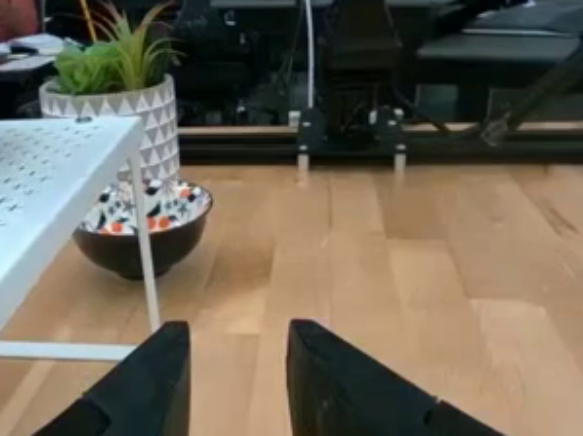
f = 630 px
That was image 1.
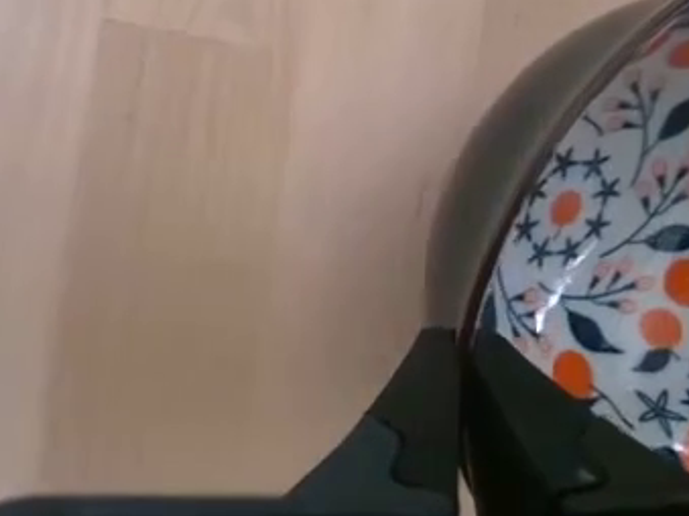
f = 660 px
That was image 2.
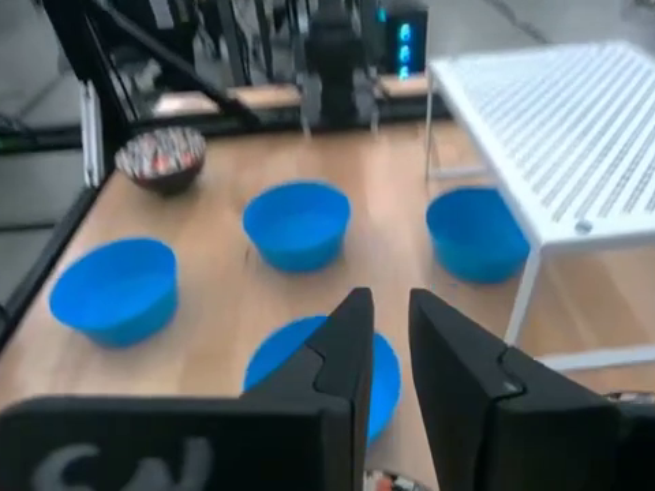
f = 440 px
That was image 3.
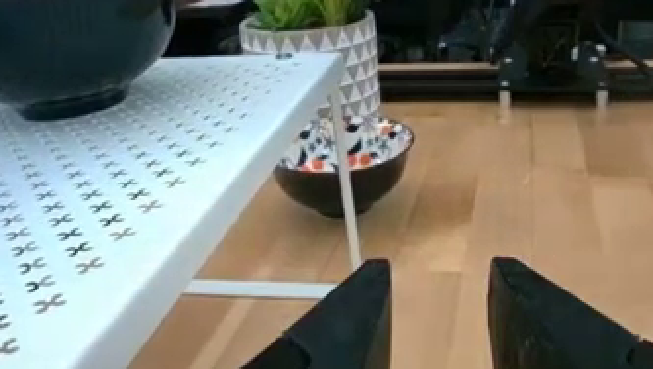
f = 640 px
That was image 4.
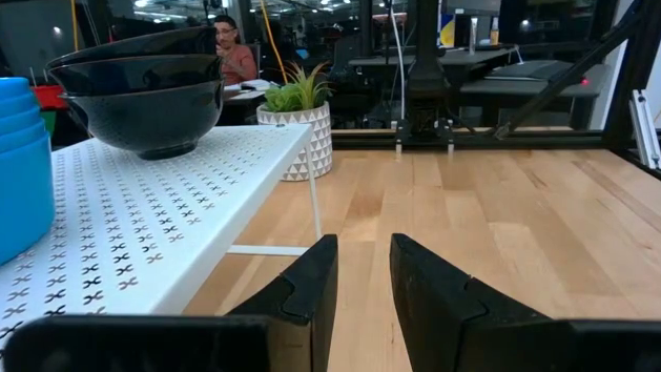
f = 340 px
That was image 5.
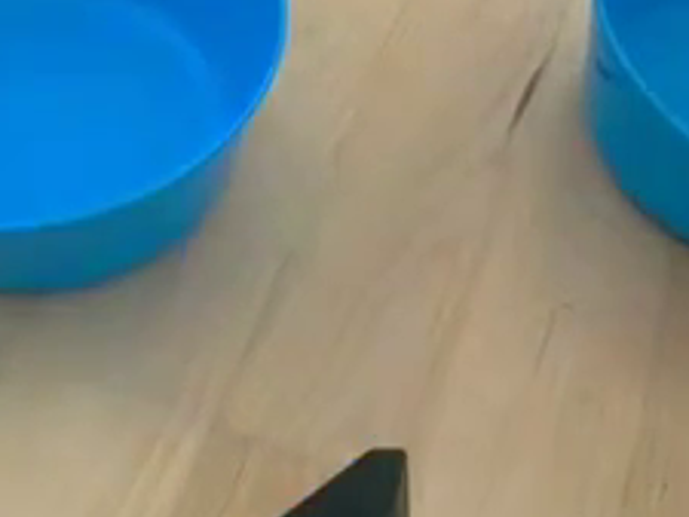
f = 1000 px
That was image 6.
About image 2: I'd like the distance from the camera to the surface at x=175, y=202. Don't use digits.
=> sixteen centimetres
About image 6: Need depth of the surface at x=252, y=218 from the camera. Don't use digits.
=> twenty-seven centimetres
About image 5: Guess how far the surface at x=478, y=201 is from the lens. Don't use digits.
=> forty-nine centimetres
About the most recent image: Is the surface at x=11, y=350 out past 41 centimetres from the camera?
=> no
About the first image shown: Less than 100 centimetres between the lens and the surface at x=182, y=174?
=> yes
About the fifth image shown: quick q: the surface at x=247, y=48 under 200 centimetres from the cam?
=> no
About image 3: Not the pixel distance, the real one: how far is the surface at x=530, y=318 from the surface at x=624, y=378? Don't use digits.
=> ten centimetres
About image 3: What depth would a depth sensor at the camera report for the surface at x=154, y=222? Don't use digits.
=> sixty-three centimetres
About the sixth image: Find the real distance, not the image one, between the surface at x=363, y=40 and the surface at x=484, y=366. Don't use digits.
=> twelve centimetres
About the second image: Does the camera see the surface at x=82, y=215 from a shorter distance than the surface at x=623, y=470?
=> no
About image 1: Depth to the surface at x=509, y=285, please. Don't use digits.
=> forty-eight centimetres
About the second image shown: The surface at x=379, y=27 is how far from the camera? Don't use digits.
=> eighteen centimetres
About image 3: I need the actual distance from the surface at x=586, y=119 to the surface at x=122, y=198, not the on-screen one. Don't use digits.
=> sixty-three centimetres
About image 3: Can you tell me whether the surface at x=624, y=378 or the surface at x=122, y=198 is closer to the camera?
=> the surface at x=624, y=378
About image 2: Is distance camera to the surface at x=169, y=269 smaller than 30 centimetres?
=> yes
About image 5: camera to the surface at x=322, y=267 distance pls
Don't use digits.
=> eight centimetres
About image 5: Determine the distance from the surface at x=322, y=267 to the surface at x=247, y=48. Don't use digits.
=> two hundred eighty-nine centimetres
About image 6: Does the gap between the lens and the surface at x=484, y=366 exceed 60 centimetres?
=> no
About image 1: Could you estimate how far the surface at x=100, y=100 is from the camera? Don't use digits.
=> fifty-five centimetres
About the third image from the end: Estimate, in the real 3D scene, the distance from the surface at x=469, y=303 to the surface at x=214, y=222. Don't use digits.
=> twenty-three centimetres
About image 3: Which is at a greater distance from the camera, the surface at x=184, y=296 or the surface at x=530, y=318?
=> the surface at x=184, y=296
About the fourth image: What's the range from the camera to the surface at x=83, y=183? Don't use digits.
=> twenty-one centimetres
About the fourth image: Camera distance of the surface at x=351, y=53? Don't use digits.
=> fifty-nine centimetres
